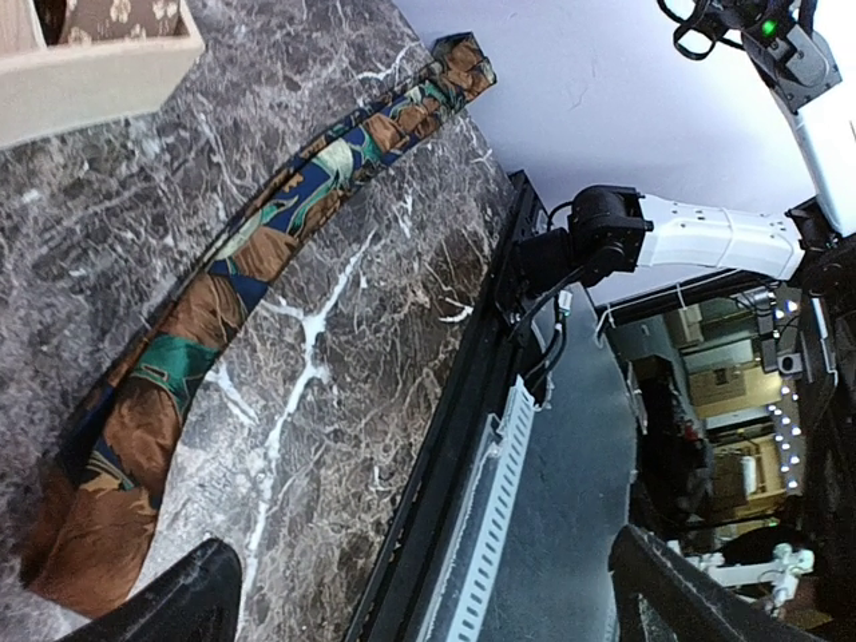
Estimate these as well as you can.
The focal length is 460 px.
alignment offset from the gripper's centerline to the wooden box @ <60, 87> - Left by 6 in; up by 5 in.
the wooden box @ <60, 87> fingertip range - 8 in.
